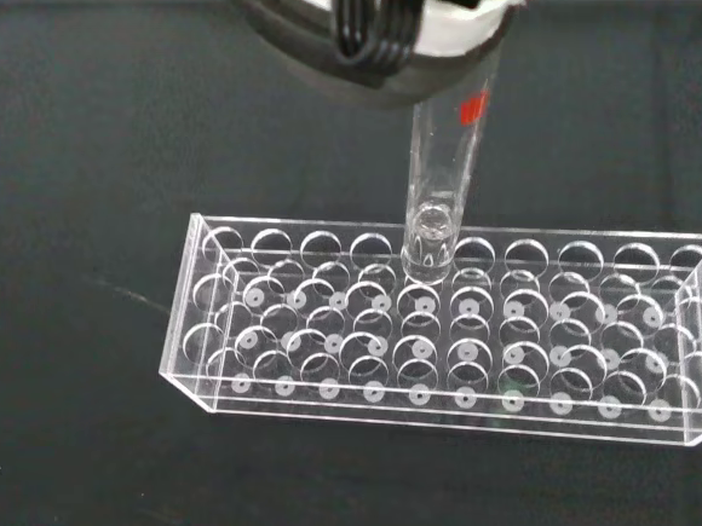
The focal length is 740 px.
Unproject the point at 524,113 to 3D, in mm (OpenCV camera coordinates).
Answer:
(105, -91, 447)

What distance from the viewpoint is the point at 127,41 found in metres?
0.504

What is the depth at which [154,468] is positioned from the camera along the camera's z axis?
38.5 centimetres

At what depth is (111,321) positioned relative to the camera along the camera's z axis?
42.2cm

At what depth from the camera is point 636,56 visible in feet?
1.488

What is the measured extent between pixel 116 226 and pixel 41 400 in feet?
0.354

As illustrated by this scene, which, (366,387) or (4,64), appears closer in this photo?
(366,387)

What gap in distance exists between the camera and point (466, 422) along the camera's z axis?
375 mm

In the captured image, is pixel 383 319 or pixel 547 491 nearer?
pixel 547 491

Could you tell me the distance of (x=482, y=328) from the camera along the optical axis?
391 mm

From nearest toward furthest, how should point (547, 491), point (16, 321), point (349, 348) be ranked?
1. point (547, 491)
2. point (349, 348)
3. point (16, 321)

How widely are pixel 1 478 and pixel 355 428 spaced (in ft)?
0.612

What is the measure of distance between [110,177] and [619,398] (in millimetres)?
320

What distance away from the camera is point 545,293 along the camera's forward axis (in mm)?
394

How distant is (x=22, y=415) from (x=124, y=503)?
7.8 cm

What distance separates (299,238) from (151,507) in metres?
0.162

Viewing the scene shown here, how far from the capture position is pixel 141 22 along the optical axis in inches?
20.04

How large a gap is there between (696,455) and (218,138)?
321mm

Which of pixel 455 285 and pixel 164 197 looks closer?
pixel 455 285

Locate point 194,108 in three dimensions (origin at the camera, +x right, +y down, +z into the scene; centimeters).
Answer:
(-9.9, -9.9, 47.6)

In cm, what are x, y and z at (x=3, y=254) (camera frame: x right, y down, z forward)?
(-20.6, -0.5, 44.8)

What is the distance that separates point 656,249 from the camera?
0.390 metres

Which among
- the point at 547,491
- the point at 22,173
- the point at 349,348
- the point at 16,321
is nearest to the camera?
the point at 547,491
